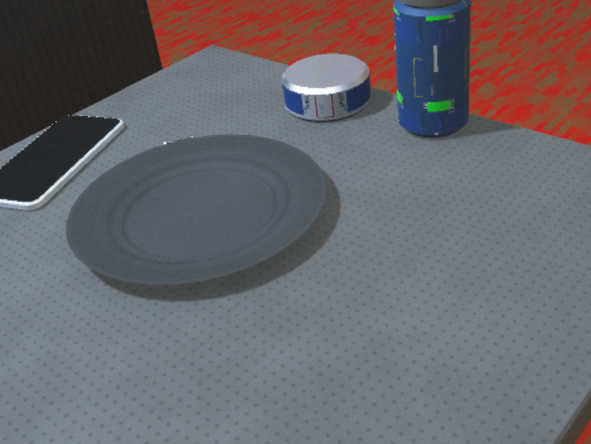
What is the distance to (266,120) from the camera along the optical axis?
0.728m

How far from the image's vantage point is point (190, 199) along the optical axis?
62.2 cm

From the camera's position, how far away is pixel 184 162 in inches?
26.06

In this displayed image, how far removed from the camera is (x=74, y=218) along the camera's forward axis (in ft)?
1.964

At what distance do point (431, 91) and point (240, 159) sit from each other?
17.3 cm

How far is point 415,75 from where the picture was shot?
630 millimetres

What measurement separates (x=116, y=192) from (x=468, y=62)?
0.315 m

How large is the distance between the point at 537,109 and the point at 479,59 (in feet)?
1.286

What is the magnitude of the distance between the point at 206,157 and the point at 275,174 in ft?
0.239

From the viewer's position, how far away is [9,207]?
64.9 cm

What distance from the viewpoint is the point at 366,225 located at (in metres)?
0.572

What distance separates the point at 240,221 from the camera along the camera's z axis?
1.931ft

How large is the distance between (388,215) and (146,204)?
0.653 feet

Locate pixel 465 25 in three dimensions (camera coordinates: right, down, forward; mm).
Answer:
(138, -160, 610)

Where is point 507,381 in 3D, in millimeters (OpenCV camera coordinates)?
(122, 92, 433)

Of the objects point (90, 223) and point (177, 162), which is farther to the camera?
point (177, 162)

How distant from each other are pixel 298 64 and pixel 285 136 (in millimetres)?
87

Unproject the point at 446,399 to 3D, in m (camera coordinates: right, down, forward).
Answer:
(0.086, 0.101, 0.428)

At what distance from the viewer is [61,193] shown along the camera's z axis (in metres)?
0.662
